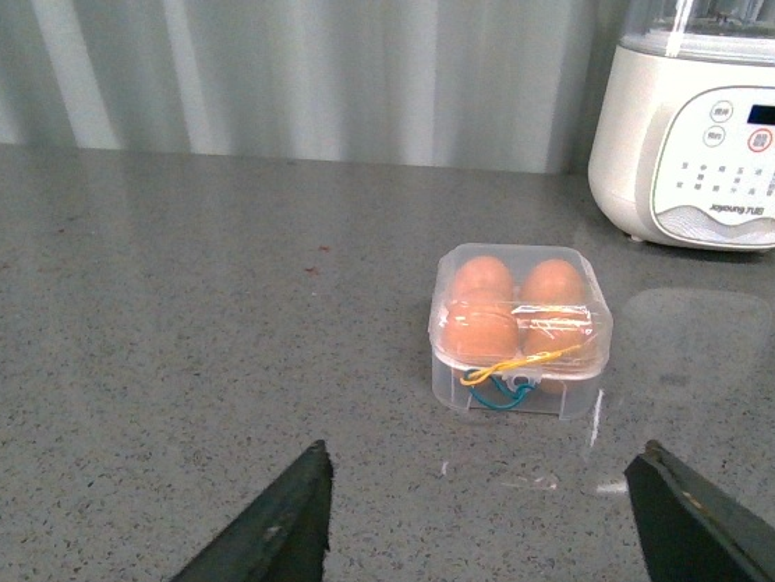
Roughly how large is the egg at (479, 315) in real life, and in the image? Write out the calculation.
True size: about 4.2 cm
Edges: (479, 289), (479, 364)
Size in pixels = 364 - 289 = 75 px
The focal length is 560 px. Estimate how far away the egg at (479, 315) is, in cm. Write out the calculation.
Depth = focal length * true size / size in pixels = 560 * 4.2 / 75 = 31.4 cm
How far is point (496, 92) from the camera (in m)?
0.694
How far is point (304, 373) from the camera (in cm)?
33.6
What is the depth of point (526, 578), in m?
0.225
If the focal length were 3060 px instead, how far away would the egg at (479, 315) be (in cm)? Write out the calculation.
Depth = focal length * true size / size in pixels = 3060 * 4.2 / 75 = 171.4 cm
